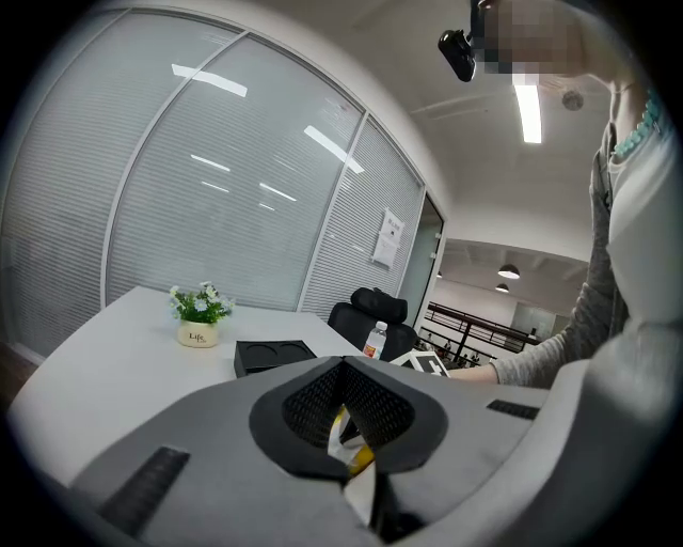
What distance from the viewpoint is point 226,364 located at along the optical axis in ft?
1.144

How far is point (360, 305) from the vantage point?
3.242 feet

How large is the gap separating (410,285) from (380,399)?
2610mm

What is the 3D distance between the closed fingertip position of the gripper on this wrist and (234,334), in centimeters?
57.4

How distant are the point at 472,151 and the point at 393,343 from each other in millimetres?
3227

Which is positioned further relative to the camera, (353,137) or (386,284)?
(386,284)

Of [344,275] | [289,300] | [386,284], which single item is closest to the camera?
[289,300]

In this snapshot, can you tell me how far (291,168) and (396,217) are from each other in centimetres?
105.7

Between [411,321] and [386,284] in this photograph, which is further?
[411,321]

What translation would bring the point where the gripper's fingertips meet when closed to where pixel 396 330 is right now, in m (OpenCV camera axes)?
(0.293, 0.260, 0.731)

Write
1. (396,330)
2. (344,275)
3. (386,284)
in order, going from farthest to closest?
(386,284), (344,275), (396,330)

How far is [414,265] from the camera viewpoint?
2465 mm

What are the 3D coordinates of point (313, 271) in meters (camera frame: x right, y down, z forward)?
(-0.188, -0.015, 1.038)

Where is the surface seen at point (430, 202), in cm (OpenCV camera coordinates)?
(120.8, -98.1, 193.4)

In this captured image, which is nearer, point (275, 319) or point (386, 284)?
point (275, 319)

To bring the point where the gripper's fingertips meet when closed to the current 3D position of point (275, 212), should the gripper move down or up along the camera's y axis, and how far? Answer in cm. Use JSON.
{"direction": "up", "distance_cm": 39.5}

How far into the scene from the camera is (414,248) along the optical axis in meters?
2.501

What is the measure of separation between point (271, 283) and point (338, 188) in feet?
2.450

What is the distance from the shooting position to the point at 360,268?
1301mm

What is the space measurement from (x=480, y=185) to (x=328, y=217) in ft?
9.981

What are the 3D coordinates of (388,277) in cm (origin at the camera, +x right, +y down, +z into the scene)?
(47.2, 3.1, 158.2)

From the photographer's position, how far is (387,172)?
129.4cm

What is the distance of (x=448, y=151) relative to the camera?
2.008 metres

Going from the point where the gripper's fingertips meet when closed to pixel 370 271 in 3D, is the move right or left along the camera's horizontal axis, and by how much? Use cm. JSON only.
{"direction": "right", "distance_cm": 24.3}

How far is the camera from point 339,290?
120.8cm

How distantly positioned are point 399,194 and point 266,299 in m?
1.493

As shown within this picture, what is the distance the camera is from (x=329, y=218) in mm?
1009
